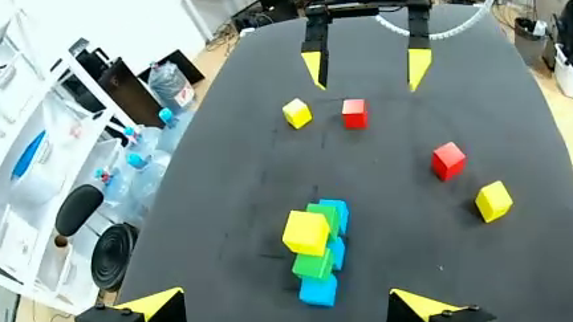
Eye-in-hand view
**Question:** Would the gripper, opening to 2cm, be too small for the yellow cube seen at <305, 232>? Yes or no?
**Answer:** yes

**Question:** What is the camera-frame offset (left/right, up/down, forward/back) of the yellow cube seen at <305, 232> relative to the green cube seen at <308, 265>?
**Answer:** left: 0.4cm, then up: 3.3cm, then back: 1.4cm

